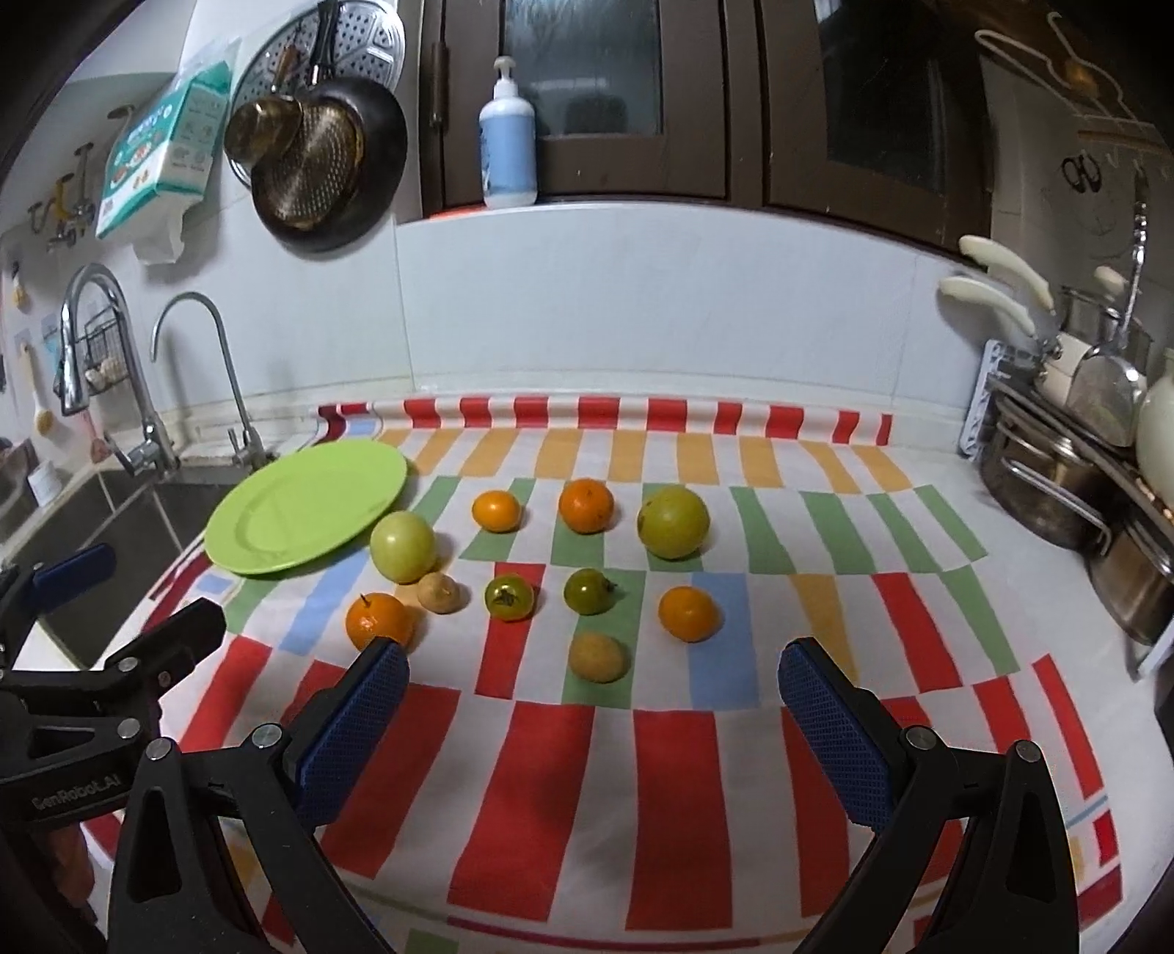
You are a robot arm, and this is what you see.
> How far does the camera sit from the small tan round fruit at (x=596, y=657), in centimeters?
~22.8cm.
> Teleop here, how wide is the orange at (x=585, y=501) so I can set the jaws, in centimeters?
~4.1cm.
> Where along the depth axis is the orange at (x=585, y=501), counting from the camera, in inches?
~13.0in.
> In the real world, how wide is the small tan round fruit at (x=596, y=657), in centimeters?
~3.2cm.
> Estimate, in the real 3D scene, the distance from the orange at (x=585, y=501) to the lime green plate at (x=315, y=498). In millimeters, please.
~273mm.
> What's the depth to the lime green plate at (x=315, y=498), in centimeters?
~38.6cm.
